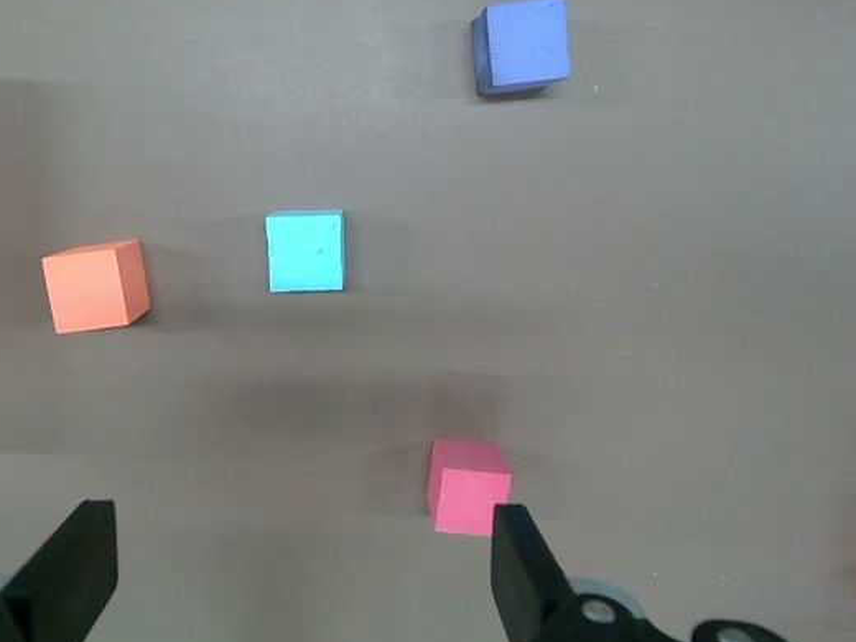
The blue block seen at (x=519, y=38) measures 6.9 cm across.
